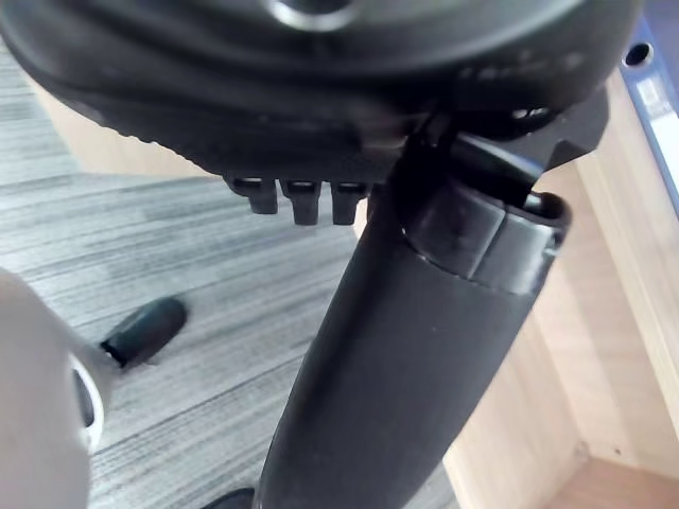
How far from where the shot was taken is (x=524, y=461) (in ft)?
2.247

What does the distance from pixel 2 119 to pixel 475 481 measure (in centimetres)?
104.3

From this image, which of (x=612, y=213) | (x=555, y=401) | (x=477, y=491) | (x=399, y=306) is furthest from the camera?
(x=555, y=401)

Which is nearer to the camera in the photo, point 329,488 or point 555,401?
point 329,488

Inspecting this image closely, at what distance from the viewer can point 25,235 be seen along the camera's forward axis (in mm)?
468

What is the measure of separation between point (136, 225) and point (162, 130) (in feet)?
1.894

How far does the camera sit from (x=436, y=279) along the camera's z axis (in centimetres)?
4.6

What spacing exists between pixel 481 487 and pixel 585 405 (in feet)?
1.044

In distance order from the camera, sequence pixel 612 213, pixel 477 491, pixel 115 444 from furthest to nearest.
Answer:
pixel 477 491 → pixel 115 444 → pixel 612 213

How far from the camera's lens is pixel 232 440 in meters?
0.530

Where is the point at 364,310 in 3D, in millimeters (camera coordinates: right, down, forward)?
(2, 6, 51)

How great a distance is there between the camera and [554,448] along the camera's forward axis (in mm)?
726

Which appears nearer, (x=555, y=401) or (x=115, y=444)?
(x=115, y=444)

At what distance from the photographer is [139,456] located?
1.564 ft

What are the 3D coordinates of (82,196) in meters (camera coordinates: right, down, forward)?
(-0.432, -0.119, 0.507)

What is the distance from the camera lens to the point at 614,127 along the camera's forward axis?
0.316m

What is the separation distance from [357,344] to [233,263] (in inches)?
22.56

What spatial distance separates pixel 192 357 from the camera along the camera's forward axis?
1.731ft

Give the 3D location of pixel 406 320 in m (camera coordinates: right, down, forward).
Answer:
(0.008, 0.008, 0.048)

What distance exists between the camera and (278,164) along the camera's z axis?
7.8 centimetres

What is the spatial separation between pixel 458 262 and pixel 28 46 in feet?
0.207

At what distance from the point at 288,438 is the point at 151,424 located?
55.7 cm

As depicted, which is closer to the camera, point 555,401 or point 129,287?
point 129,287
